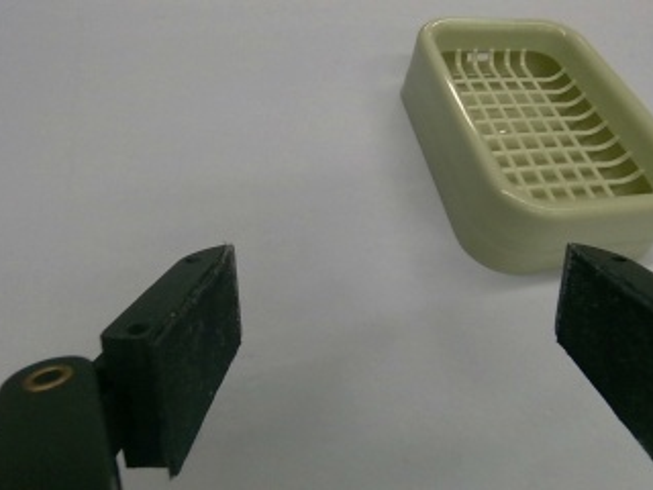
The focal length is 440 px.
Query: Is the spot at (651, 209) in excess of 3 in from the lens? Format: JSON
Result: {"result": true}
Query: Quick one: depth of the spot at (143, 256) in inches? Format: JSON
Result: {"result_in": 6.3}
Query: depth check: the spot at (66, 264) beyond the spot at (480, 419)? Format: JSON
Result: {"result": true}
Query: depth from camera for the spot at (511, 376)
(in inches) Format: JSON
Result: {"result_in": 5.5}
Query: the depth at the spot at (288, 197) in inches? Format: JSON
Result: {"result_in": 7.0}
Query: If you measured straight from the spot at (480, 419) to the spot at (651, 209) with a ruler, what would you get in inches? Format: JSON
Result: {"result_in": 3.7}
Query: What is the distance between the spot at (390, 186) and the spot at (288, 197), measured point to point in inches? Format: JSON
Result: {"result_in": 1.7}
